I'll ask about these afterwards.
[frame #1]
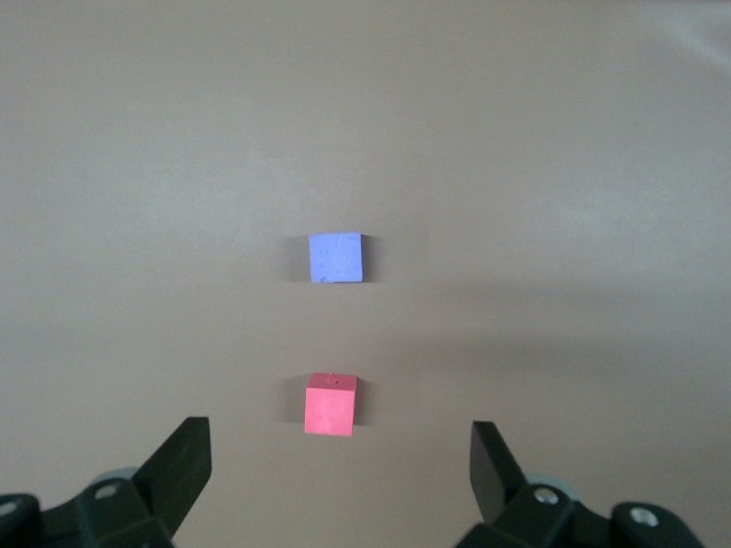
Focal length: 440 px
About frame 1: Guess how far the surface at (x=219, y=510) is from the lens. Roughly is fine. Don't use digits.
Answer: sixty-three centimetres
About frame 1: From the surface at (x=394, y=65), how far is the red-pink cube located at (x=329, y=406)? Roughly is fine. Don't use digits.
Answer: forty-four centimetres
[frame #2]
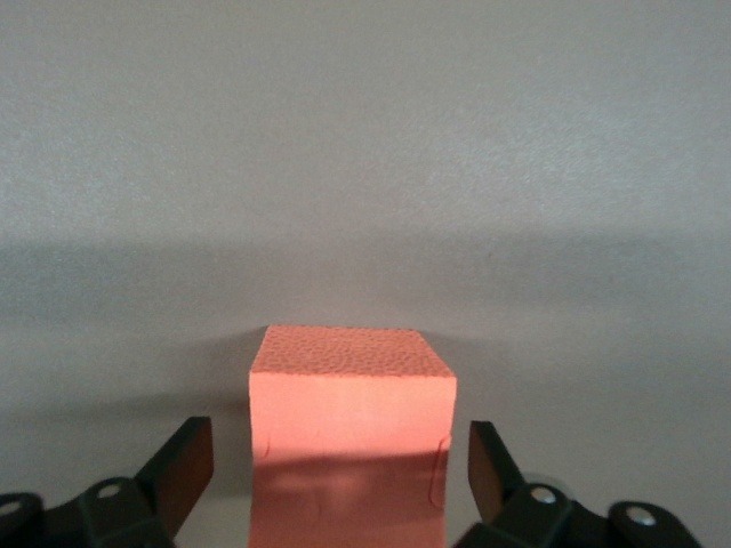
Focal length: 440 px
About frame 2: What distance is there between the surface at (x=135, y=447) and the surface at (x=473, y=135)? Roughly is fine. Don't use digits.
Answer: eighteen centimetres
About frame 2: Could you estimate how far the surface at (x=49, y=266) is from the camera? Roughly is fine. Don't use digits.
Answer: sixteen centimetres
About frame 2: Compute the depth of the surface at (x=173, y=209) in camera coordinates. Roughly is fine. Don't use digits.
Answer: sixteen centimetres
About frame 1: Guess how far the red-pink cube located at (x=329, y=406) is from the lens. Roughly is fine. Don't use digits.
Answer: fifty-five centimetres
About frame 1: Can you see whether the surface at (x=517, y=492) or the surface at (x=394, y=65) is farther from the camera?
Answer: the surface at (x=394, y=65)
